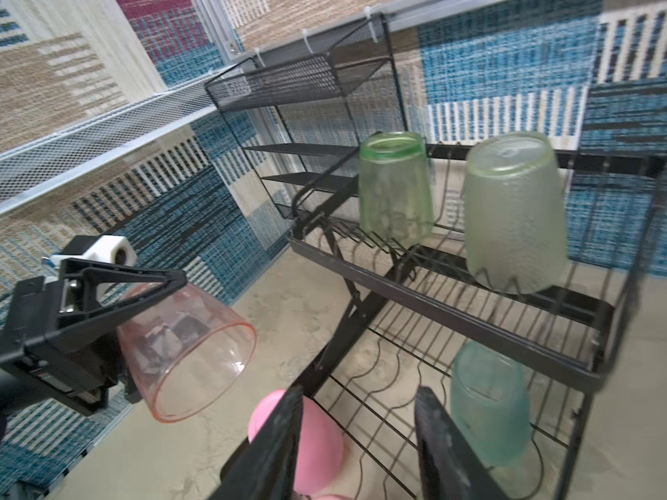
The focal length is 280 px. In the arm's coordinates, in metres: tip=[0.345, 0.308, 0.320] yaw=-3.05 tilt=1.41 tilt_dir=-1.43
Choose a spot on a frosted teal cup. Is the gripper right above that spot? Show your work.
Frosted teal cup: pixel (491, 402)
Where the gripper would land: below the picture
Gap right in the picture ≈ 0.068 m
Gap up in the picture ≈ 0.067 m
Picture right, in the arm's axes = (cos(yaw), sin(yaw)) = (cos(-3.05), sin(-3.05)) = (-0.996, -0.091)
Picture up, in the arm's axes = (-sin(yaw), cos(yaw)) = (0.091, -0.996)
Move = gap right × picture right + gap up × picture up = 0.068 × (-0.996, -0.091) + 0.067 × (0.091, -0.996) = (-0.062, -0.073) m
New position = tip + move = (0.345, 0.308) + (-0.062, -0.073) = (0.283, 0.235) m
Length of the move = √((-0.062)² + (-0.073)²) = 0.096 m
Lined up (within 0.02 m)? 0.096 ≥ 0.02, so no
